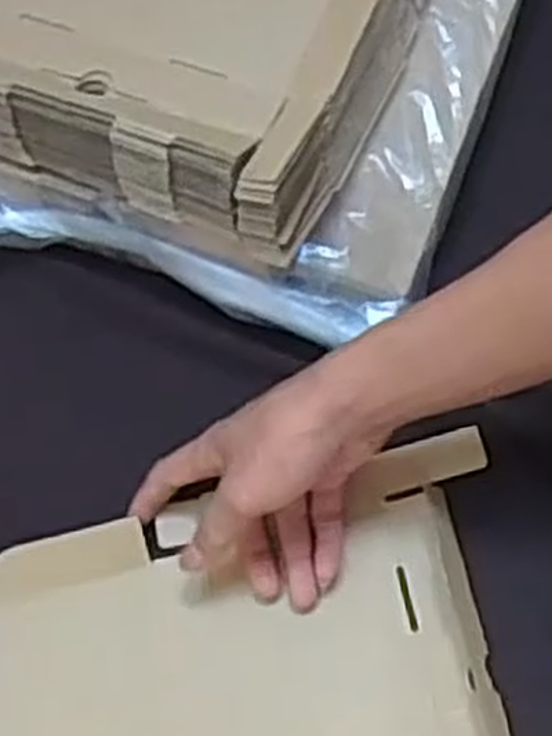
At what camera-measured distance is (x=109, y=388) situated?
2.157 ft

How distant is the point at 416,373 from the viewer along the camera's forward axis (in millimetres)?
487

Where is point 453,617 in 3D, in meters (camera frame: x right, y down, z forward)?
(0.092, 0.129, 0.576)

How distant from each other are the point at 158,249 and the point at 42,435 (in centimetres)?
12.9

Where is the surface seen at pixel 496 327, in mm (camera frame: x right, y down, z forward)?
(93, -17, 462)

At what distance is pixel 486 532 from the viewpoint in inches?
23.42

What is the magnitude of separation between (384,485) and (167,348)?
0.490 ft

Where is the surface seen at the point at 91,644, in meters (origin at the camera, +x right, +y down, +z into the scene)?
(-0.097, 0.146, 0.607)

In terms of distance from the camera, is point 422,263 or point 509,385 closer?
point 509,385

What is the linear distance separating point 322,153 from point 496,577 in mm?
246

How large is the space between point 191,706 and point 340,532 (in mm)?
118

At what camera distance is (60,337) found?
66.6 cm

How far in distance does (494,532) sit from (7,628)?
0.867 ft

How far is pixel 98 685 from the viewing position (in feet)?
1.97

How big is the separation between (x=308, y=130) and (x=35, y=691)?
32.6cm

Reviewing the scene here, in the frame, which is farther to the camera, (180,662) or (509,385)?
(180,662)

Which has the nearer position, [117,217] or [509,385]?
[509,385]

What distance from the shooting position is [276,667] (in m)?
0.59

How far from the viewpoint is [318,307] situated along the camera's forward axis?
61.2 cm

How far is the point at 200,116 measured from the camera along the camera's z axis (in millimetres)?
584

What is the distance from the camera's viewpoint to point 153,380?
652 mm
